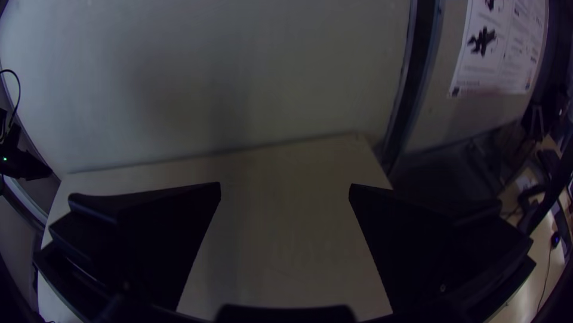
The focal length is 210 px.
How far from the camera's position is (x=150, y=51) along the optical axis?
34.4 cm

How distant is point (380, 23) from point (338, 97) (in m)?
0.210

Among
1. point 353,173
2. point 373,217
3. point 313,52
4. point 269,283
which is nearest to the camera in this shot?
point 373,217

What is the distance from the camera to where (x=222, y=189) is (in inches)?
17.43

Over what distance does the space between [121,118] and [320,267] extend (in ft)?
1.951

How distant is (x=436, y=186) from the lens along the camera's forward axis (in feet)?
4.156

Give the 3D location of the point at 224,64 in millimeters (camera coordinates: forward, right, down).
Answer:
(396, -127, -149)

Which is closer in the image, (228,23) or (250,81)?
(228,23)

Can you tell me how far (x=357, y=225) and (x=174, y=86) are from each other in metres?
0.488

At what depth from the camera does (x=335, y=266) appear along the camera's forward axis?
301 mm

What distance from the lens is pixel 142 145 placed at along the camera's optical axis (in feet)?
1.628

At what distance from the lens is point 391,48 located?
1.338ft

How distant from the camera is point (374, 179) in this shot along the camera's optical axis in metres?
0.430

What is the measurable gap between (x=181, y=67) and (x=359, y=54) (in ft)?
1.285

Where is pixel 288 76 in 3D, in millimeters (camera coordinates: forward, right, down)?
(433, 7, -131)

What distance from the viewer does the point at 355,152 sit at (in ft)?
1.625

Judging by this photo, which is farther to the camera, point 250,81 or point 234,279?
point 250,81

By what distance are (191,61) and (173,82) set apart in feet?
0.222

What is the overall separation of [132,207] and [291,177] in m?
0.420

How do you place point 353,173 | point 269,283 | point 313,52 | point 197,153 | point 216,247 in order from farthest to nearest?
point 197,153
point 353,173
point 313,52
point 216,247
point 269,283

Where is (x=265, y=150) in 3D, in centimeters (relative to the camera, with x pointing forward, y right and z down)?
(52.4, -5.1, 3.6)

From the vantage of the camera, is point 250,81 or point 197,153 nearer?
point 250,81

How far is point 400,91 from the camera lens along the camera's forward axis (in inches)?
19.08
